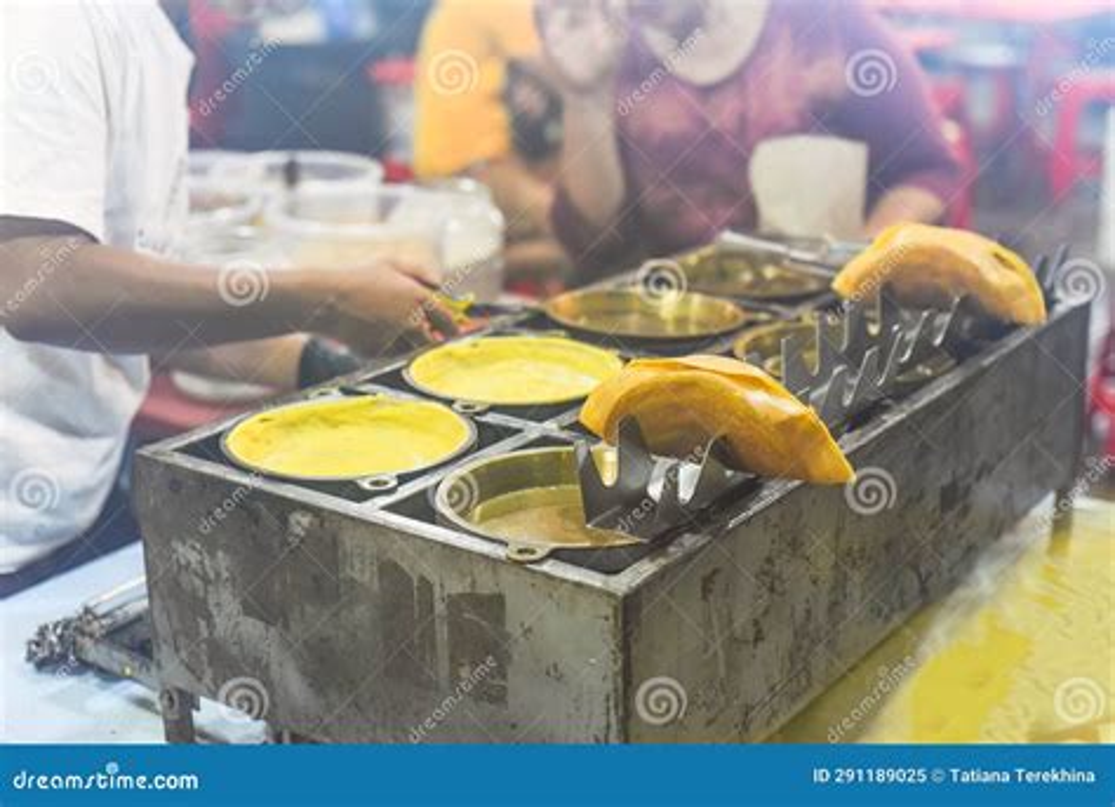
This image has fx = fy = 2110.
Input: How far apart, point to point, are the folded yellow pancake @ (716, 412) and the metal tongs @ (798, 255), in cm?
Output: 66
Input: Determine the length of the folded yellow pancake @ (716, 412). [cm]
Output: 18
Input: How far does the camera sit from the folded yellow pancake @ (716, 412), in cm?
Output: 147
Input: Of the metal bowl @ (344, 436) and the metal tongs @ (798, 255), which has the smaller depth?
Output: metal bowl
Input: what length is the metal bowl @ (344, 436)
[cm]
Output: 20
